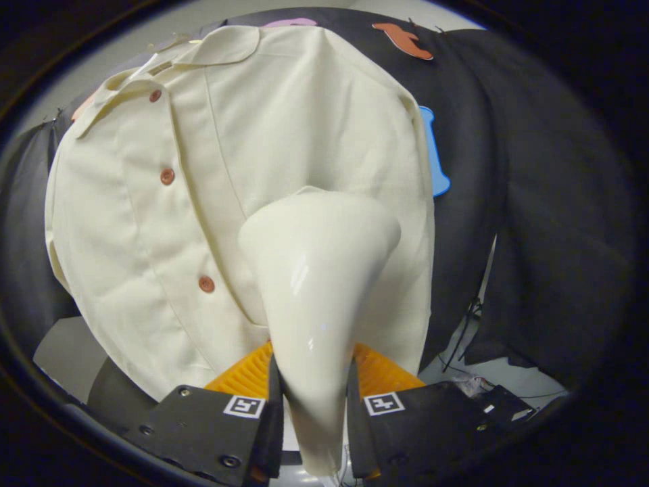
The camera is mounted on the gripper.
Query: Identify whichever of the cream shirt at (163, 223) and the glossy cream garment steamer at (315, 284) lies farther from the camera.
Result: cream shirt
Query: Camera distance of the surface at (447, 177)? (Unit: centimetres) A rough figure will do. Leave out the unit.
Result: 52
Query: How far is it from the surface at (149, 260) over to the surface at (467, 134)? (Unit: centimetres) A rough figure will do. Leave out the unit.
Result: 76
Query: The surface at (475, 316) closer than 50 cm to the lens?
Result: Nope
